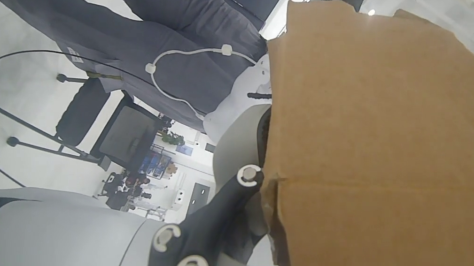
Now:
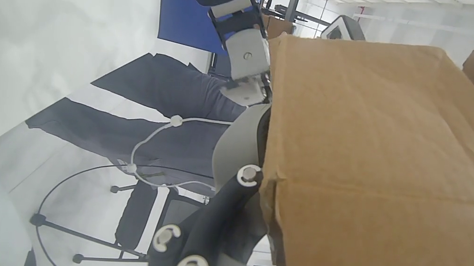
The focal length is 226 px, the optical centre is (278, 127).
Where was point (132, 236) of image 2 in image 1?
[75, 133]
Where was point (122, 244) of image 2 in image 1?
[63, 138]
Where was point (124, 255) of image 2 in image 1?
[64, 150]
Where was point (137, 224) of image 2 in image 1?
[82, 123]
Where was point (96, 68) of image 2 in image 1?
out of view
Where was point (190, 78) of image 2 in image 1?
out of view
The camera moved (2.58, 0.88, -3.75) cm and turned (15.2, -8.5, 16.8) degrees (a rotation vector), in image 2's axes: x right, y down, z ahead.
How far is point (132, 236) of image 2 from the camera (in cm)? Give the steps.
Match in image 1: (75, 133)
Lens distortion: too large to triangulate
Depth by eye ≈ 127.3 cm
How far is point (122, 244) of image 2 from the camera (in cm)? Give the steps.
Match in image 1: (63, 138)
Lens distortion: too large to triangulate
Depth by eye ≈ 122.7 cm
